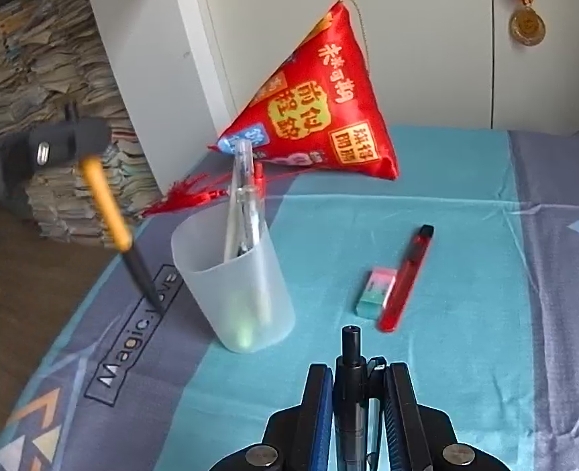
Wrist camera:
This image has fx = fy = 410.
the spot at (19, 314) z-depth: 1.302 m
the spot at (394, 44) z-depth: 0.652 m
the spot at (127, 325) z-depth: 0.366 m
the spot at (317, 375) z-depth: 0.107 m
